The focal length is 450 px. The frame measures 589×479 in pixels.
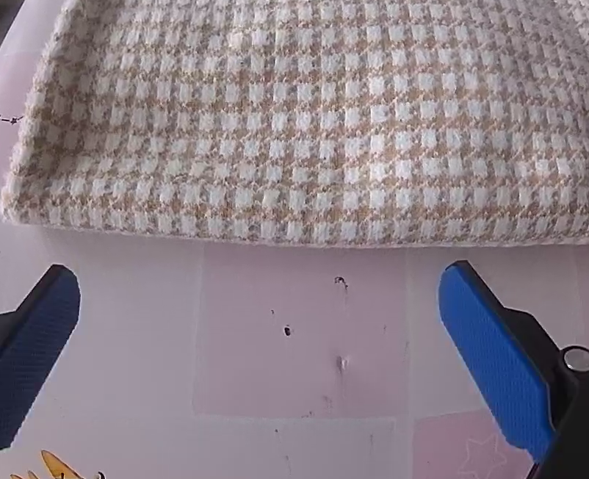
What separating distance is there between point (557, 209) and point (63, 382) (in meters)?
0.25

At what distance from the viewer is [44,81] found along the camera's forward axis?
194 millimetres

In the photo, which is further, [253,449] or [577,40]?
[577,40]

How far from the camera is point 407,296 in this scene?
0.21 metres

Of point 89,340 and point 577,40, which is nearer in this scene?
point 89,340

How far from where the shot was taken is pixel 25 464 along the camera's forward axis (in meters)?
0.17

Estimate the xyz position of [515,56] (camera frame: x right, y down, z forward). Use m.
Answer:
(0.125, -0.094, 0.213)

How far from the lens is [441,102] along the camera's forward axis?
20.4cm

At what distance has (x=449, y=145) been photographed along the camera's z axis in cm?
19.8

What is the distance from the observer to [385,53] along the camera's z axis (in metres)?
0.21

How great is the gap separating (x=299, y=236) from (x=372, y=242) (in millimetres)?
33

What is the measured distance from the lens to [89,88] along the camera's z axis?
8.20 inches

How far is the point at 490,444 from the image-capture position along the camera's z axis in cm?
19.1

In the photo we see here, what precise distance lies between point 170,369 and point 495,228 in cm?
16.0

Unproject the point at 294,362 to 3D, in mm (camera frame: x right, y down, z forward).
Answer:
(1, 56, 201)

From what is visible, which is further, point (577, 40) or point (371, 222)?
point (577, 40)

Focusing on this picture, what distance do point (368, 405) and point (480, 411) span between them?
5.7 cm

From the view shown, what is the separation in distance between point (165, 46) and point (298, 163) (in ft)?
0.31

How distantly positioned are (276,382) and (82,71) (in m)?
0.18

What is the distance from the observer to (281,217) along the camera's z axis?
0.646 ft

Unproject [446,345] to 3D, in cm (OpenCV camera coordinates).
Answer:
(7.3, 5.4, 20.7)
